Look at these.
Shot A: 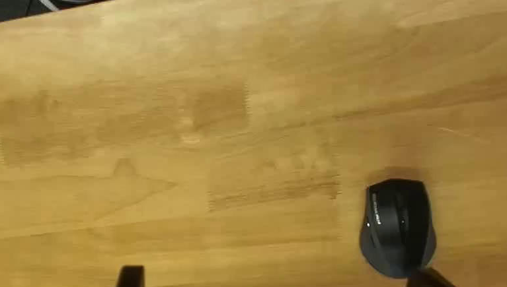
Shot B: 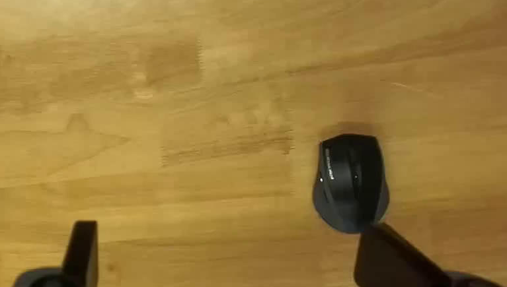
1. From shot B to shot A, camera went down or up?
up
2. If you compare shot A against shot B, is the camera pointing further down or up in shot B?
down
